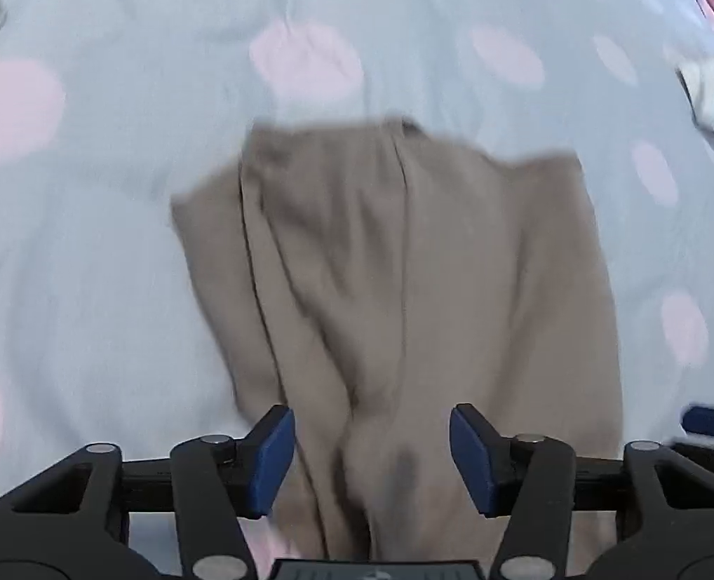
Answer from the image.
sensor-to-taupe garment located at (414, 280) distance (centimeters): 24.3
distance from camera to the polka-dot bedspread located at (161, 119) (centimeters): 24.8
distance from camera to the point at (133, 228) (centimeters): 22.6
